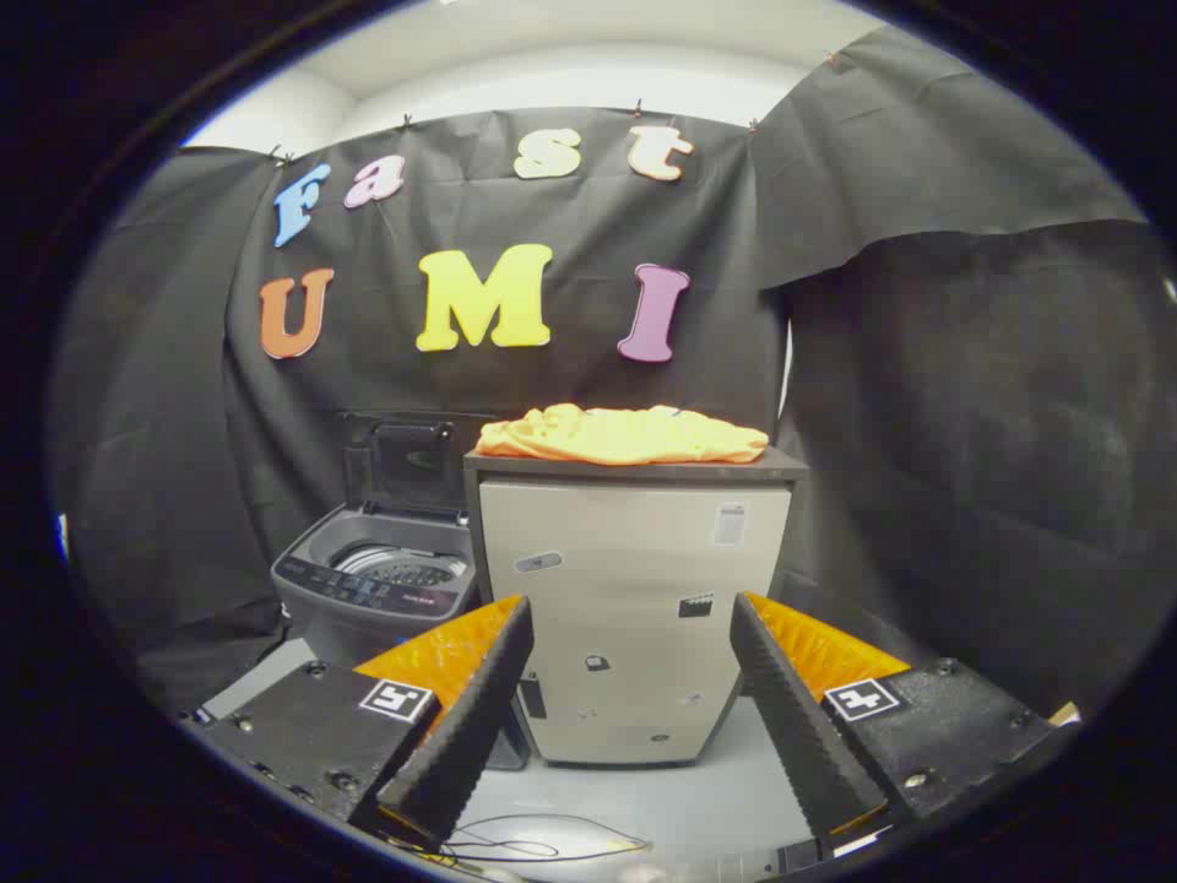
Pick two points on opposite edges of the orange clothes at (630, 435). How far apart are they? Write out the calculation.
Real size ≈ 36.4 cm
Edges: (481, 433), (768, 437)
Apparent size = √((768 − 481)² + (437 − 433)²) = 287 px
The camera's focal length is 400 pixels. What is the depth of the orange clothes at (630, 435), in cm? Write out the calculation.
Distance = focal length × real size ÷ apparent size = 400 × 36.4 ÷ 287 = 50.7 cm
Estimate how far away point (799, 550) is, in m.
0.92
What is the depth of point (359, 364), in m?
0.89
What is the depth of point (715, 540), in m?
0.43
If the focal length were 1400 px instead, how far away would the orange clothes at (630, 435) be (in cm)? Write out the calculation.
Distance = focal length × real size ÷ apparent size = 1400 × 36.4 ÷ 287 = 177.6 cm
